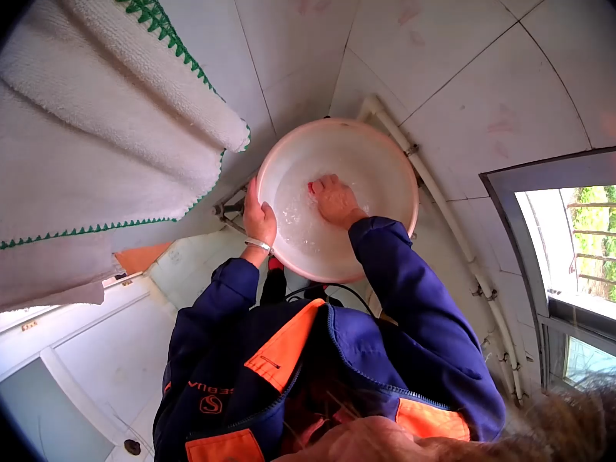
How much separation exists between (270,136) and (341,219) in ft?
0.992

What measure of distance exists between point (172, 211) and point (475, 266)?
0.658 meters

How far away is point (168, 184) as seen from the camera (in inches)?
11.48

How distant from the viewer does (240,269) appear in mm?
398

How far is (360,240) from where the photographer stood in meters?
0.448

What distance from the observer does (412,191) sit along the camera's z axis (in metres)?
0.454

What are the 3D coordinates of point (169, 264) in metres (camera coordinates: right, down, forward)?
(-0.861, 0.213, 1.284)

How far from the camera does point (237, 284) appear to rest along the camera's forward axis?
0.386 m

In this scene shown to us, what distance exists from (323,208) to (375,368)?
371 mm

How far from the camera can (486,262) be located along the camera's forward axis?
43.9 centimetres

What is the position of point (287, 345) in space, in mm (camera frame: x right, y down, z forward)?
(-21, 113, 216)

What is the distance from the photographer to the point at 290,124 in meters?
0.631

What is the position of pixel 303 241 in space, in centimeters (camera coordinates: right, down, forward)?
(-1.1, 2.5, 55.1)

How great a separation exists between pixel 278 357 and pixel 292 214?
38.0cm

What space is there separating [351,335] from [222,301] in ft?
0.757

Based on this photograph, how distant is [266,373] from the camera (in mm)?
183

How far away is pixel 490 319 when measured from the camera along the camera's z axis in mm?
551
